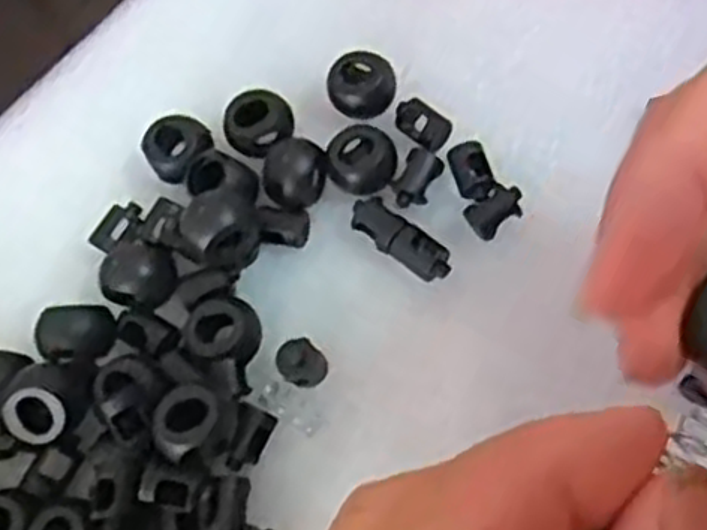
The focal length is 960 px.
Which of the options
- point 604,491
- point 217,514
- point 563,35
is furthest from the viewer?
point 563,35

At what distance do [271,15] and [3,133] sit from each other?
8.1cm

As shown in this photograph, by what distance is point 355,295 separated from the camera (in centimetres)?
24.2

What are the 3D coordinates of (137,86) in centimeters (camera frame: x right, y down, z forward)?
(-6.0, -5.1, 27.8)

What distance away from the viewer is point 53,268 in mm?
266

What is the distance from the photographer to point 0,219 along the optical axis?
27.2 centimetres

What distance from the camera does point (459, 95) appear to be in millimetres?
251

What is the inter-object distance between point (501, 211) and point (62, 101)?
0.130m

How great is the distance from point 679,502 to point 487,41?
0.161 m

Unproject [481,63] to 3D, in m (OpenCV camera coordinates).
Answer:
(0.035, -0.055, 0.255)

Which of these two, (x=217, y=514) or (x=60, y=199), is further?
(x=60, y=199)

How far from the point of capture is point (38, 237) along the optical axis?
0.884 ft

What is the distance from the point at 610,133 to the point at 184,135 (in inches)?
4.36

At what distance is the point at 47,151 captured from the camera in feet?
0.908

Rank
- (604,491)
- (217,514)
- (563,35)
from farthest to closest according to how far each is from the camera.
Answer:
(563,35)
(217,514)
(604,491)

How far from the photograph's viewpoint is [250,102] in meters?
0.254

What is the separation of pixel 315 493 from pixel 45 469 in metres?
0.066

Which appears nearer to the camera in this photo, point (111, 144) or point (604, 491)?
point (604, 491)

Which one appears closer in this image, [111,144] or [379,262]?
[379,262]

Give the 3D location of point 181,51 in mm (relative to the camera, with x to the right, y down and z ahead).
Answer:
(-48, -61, 277)

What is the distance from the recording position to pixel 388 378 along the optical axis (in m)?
0.236

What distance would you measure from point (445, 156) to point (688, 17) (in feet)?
0.260

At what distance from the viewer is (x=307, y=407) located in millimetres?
235
